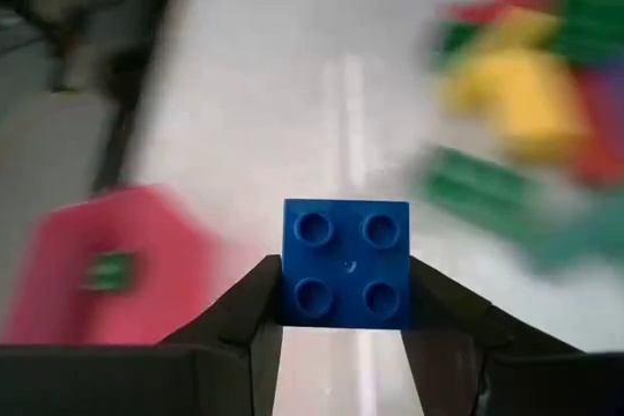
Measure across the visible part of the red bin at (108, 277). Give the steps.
Actual size ≈ 13.7 cm
Opposite edges: (24, 265), (210, 265)
Size in the image = 210 - 24 = 186 px
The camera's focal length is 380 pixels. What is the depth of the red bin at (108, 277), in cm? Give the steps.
Depth = focal length · actual size / size in the image = 380 · 13.7 / 186 = 28.0 cm
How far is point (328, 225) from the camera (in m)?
0.095
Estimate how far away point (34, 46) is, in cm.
269.7
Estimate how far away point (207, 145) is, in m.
0.349
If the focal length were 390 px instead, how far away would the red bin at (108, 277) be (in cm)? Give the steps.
Depth = focal length · actual size / size in the image = 390 · 13.7 / 186 = 28.7 cm
